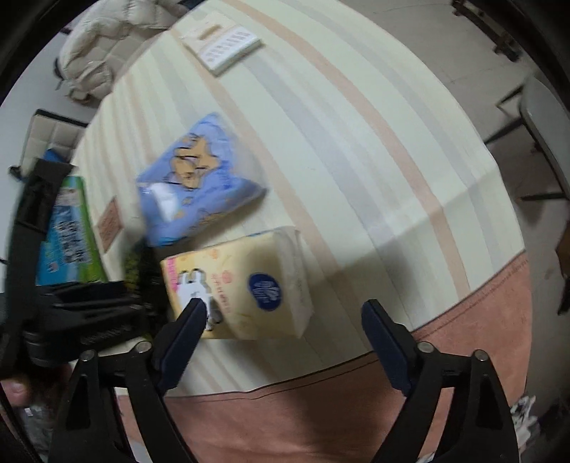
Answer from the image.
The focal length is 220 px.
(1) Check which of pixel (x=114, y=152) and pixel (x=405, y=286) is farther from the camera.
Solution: pixel (x=114, y=152)
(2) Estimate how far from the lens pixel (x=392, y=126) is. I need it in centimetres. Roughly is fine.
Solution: around 13cm
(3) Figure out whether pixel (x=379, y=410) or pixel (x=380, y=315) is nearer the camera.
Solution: pixel (x=380, y=315)
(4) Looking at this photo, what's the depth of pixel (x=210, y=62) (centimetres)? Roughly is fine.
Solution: around 16cm
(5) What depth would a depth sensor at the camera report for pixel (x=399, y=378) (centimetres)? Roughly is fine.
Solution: around 6cm
